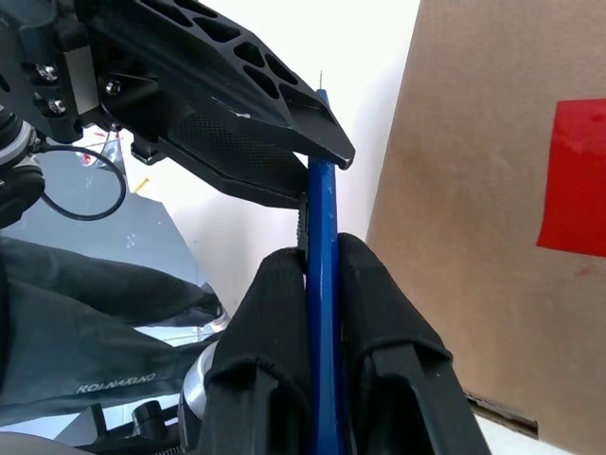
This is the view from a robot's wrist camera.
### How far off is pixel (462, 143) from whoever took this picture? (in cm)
around 13.3 cm

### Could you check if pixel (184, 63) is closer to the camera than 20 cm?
yes

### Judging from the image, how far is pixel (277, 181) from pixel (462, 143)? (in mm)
around 69 mm

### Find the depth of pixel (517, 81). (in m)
around 0.126 m

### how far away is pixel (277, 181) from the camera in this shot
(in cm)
around 11.6 cm

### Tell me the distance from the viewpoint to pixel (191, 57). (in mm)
around 88 mm

